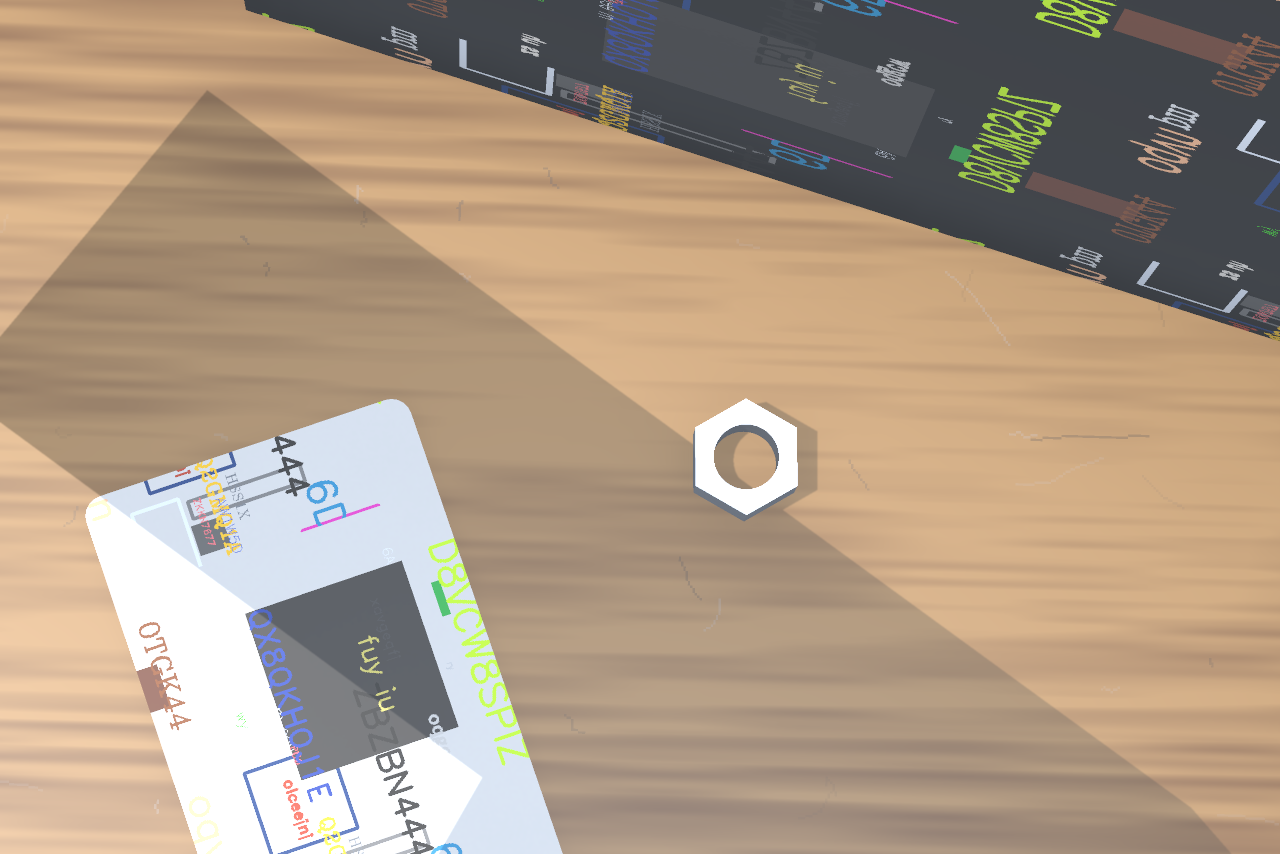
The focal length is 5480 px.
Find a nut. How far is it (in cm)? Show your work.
Position in the image: (761, 427)
Edges: (745, 399), (745, 520)
Size in pixels = 520 - 399 = 121 px
Real size ~ 1.9 cm
Distance = focal length * real size / size in pixels = 5480 * 1.9 / 121 = 86.0 cm
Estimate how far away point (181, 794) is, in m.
0.859
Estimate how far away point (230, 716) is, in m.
0.861
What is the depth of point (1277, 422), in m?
0.874
